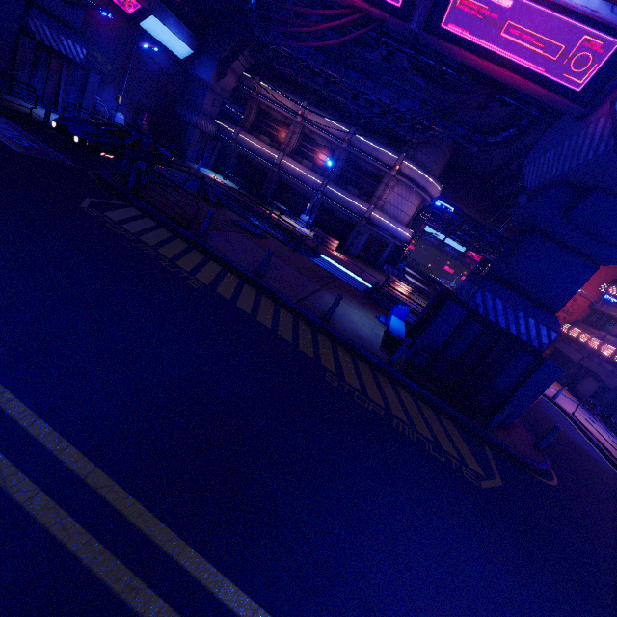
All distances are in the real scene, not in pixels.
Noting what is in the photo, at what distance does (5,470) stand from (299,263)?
541 inches

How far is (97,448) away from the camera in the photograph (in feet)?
12.1

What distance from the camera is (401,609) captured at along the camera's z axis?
388cm

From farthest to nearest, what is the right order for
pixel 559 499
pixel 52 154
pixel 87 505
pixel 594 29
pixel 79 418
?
pixel 52 154, pixel 559 499, pixel 594 29, pixel 79 418, pixel 87 505

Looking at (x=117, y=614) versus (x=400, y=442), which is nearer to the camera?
(x=117, y=614)

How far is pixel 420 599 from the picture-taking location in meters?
4.13

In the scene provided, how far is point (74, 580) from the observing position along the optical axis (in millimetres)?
2684

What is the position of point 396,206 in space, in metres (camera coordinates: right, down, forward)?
(7.95, -9.16, 27.80)

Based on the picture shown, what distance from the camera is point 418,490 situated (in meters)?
5.98

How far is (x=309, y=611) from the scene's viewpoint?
3369 mm

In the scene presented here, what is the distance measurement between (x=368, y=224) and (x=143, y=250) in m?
22.5

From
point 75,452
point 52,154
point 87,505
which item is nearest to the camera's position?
point 87,505

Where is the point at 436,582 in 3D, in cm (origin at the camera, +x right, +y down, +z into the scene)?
(185, 396, 446)

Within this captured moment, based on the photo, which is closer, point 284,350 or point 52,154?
point 284,350

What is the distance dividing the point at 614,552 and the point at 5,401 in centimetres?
1292

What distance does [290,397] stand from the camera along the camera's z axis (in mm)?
6410

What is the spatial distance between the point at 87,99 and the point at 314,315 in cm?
1976

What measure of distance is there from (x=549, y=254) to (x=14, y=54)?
2456 centimetres

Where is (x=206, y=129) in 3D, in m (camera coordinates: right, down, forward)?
(-9.33, -16.40, 28.30)

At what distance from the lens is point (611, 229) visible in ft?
29.5

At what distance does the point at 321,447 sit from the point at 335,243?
22.1 m

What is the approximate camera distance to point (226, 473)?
4242mm
